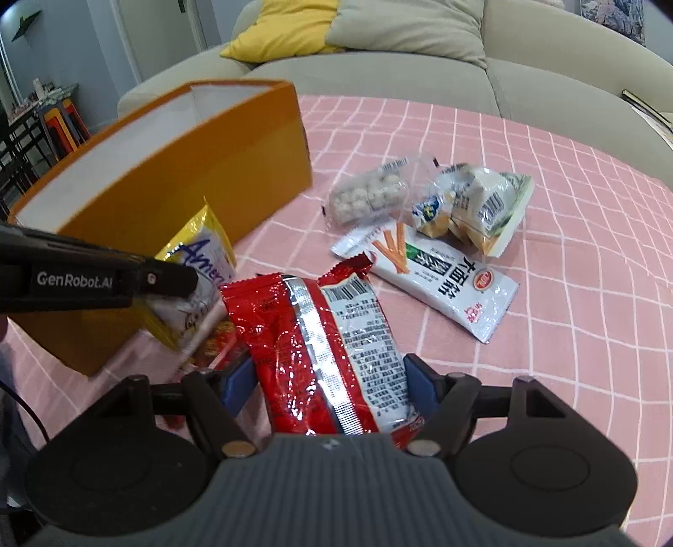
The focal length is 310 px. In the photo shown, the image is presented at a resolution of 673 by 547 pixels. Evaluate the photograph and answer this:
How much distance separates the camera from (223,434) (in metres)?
0.061

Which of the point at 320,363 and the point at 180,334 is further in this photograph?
the point at 180,334

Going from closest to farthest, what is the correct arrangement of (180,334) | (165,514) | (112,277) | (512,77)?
(165,514) < (112,277) < (180,334) < (512,77)

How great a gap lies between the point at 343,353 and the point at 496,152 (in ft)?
1.106

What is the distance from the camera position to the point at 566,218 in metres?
0.243

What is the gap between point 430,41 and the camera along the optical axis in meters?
0.605

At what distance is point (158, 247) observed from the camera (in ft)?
0.686

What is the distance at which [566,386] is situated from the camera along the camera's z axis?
15.4cm

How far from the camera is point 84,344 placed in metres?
0.185

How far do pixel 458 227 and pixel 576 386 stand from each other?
14.2 centimetres

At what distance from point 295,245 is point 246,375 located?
158 millimetres

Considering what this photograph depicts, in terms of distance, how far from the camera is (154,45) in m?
1.584

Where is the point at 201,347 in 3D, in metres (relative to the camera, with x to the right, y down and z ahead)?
(-0.090, 0.043, 0.198)

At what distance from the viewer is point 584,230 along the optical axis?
0.230 m

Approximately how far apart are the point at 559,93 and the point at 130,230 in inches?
33.27

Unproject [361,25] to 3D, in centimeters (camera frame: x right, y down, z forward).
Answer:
(7.6, -69.2, 62.8)

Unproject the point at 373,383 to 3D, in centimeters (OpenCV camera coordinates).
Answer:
(1.6, 3.9, 11.7)

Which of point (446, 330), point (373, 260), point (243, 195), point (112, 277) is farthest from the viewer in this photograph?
point (243, 195)

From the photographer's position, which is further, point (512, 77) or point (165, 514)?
point (512, 77)

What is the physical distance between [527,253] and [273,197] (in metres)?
0.229

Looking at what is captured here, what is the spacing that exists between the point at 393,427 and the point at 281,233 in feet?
0.663

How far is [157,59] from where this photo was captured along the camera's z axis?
168.5cm
